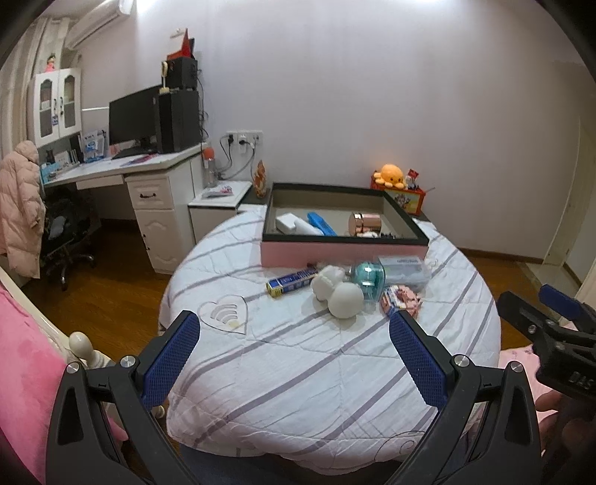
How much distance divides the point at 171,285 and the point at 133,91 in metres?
1.804

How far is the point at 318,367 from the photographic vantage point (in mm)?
217

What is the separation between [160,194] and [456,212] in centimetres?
203.4

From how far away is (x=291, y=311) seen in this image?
0.931ft

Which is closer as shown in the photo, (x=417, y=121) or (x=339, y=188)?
(x=339, y=188)

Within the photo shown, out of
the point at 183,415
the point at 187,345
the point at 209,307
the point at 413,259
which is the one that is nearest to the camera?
the point at 187,345

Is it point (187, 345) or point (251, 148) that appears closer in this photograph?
point (187, 345)

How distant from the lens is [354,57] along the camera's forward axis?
1008 millimetres

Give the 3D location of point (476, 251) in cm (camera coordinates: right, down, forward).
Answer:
(172.3, 5.1, 163.6)

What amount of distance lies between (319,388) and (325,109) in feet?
4.677

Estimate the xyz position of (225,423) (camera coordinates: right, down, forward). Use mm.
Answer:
(-65, 174, 168)

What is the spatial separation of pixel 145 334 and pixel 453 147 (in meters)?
2.249

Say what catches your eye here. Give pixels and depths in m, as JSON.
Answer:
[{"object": "dark monitor", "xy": [132, 117], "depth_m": 1.102}, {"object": "quilt", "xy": [298, 372], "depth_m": 0.211}, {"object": "pink box", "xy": [335, 253], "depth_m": 0.345}]

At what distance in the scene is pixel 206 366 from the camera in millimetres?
210

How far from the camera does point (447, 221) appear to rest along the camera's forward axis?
152.9 cm

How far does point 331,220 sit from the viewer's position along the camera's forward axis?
0.489m

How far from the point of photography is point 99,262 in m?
1.343

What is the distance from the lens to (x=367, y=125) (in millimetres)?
1250
